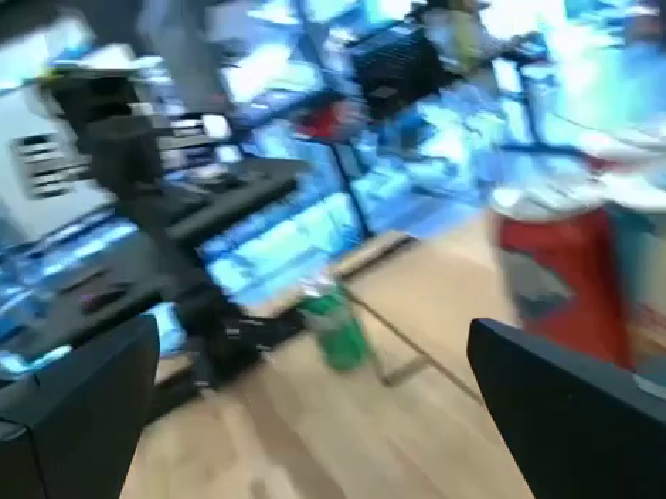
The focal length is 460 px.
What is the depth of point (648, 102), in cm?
292.0
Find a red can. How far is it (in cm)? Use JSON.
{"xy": [554, 245], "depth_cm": 21.9}
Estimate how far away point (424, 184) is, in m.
3.314
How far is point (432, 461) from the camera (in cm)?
44.0
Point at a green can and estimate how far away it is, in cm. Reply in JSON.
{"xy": [325, 306], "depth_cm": 56.5}
